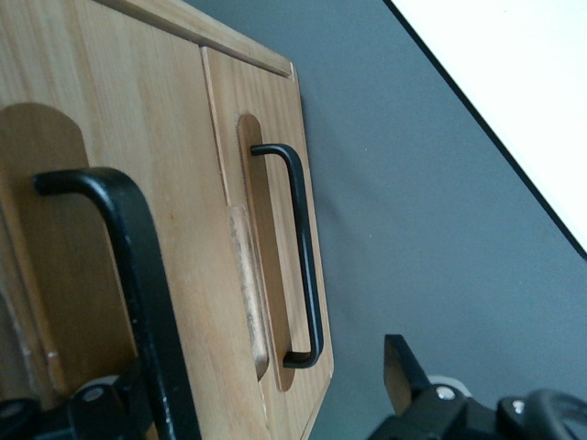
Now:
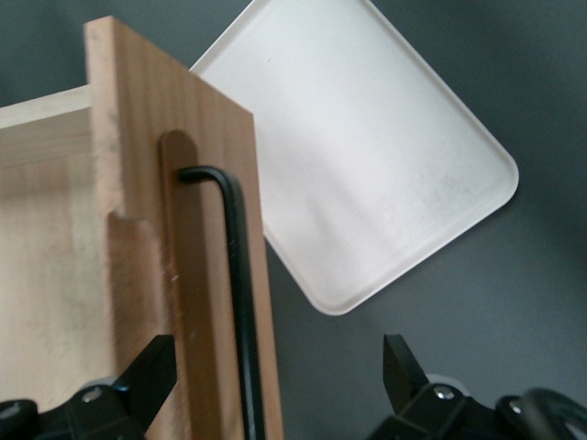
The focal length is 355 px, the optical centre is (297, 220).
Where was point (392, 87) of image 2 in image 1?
out of view
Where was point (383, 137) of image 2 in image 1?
out of view
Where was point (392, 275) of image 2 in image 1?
out of view
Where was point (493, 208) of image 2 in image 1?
out of view
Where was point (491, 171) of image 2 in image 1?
out of view
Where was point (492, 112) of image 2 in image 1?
out of view
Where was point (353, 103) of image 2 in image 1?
out of view
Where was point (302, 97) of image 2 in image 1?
out of view
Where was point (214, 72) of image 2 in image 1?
out of view
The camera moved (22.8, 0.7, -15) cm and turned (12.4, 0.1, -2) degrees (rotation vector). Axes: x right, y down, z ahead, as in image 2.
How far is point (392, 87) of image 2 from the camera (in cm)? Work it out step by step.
Match in image 1: out of view, so can't triangulate
Depth by eye ≈ 40.1 cm
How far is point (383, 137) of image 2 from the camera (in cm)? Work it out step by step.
Match in image 1: out of view, so can't triangulate
Depth by eye ≈ 40.5 cm
